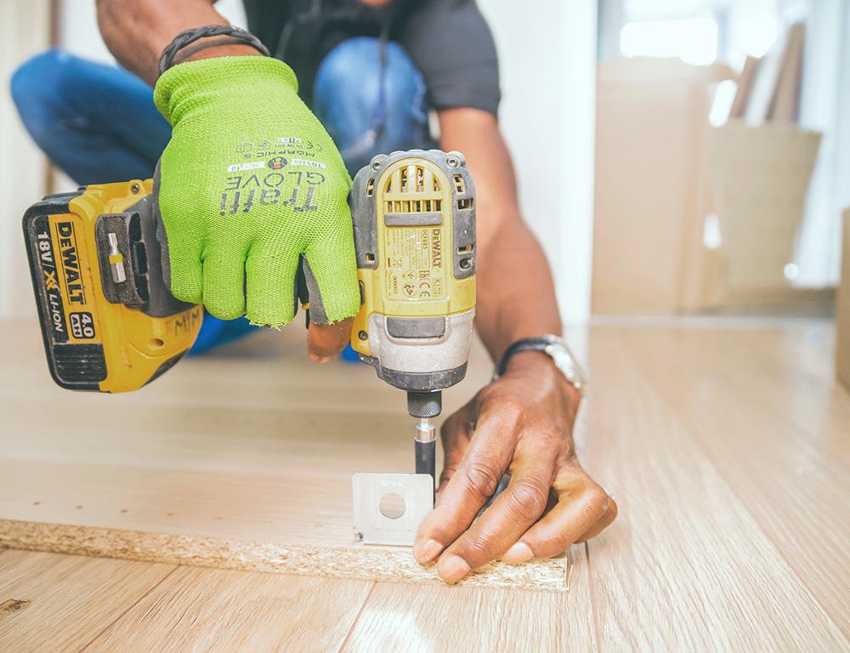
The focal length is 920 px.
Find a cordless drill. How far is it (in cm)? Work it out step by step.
Pixel: (159, 330)
Edges: (33, 289), (472, 275)
Size in pixels = √((472 − 33)² + (289 − 275)²) = 439 px
Physical size ≈ 24.0 cm
Distance from the camera = focal length × physical size / size in pixels = 920 × 24.0 / 439 = 50.3 cm
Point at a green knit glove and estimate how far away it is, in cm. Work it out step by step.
Pixel: (251, 194)
Edges: (207, 59), (289, 319)
Size in pixels = √((289 − 207)² + (319 − 59)²) = 273 px
Physical size ≈ 14.3 cm
Distance from the camera = focal length × physical size / size in pixels = 920 × 14.3 / 273 = 48.2 cm
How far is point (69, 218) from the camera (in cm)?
50.6
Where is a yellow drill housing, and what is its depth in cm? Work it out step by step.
Pixel: (415, 267)
Edges: (413, 150), (416, 391)
Size in pixels = √((416 − 413)² + (391 − 150)²) = 241 px
Physical size ≈ 12.6 cm
Distance from the camera = focal length × physical size / size in pixels = 920 × 12.6 / 241 = 48.1 cm
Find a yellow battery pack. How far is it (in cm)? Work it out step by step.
Pixel: (104, 288)
Edges: (79, 190), (130, 390)
Size in pixels = √((130 − 79)² + (390 − 190)²) = 206 px
Physical size ≈ 11.7 cm
Distance from the camera = focal length × physical size / size in pixels = 920 × 11.7 / 206 = 52.3 cm
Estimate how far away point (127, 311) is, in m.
0.53
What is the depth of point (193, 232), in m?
0.48
